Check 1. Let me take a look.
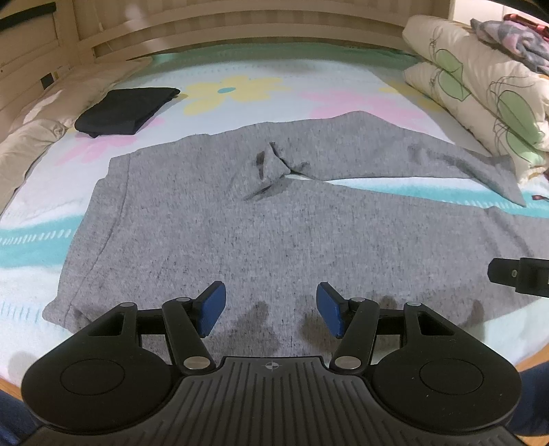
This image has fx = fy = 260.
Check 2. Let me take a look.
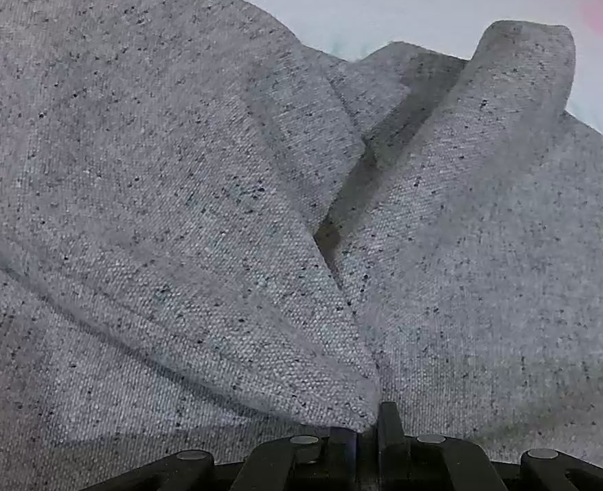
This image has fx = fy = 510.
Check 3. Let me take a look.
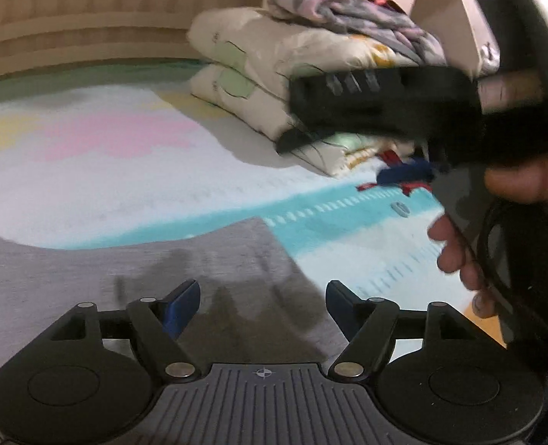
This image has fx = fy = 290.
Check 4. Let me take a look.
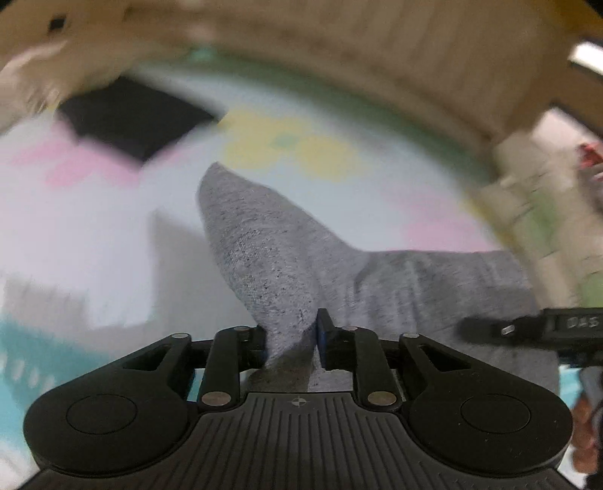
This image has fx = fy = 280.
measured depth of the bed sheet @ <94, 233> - 20.7 cm
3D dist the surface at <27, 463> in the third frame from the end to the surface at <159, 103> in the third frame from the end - 12.6 cm
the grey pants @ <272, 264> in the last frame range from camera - 14.3 cm
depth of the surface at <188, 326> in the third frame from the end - 13.6 cm
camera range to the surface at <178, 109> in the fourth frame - 36.6 cm
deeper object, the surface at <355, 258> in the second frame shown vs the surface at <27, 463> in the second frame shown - The surface at <355, 258> in the second frame shown
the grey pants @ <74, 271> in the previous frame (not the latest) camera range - 20.0 cm
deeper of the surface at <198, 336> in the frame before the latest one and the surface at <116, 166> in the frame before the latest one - The surface at <116, 166> in the frame before the latest one
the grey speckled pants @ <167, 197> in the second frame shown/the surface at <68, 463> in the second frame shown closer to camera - The surface at <68, 463> in the second frame shown
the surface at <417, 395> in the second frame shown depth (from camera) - 15.2 cm
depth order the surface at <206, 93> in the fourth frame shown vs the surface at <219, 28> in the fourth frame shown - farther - The surface at <219, 28> in the fourth frame shown
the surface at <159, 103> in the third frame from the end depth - 17.6 cm
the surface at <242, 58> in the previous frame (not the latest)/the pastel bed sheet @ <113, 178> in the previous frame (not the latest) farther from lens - The surface at <242, 58> in the previous frame (not the latest)
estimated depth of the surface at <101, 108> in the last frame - 29.3 cm
